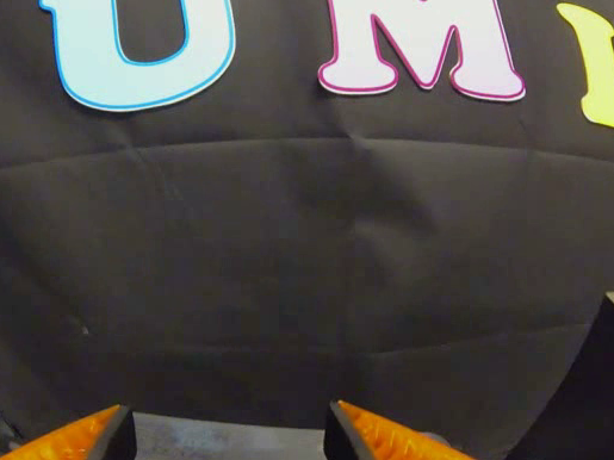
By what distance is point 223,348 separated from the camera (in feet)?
1.978

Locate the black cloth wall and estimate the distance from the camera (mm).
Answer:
(234,236), 557 mm

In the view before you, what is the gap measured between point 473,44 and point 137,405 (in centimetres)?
94.2

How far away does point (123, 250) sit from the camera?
0.547m

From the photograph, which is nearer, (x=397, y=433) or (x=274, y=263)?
(x=397, y=433)

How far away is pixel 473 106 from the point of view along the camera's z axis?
0.535 meters

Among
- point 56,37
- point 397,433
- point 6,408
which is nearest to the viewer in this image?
point 397,433

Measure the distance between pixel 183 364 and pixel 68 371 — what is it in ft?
0.813

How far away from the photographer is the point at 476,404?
0.685 metres

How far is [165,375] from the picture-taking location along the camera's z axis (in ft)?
2.010

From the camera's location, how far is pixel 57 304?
563mm

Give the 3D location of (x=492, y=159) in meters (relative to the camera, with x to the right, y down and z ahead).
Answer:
(0.296, -0.131, 0.559)

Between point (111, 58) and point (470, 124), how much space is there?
0.540 meters

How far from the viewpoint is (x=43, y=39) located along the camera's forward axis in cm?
44.7

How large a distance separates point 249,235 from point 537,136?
0.510 meters

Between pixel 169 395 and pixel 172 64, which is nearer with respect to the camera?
pixel 172 64

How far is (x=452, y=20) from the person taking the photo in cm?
49.6

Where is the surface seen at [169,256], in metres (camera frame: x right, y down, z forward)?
(-0.203, 0.044, 0.556)
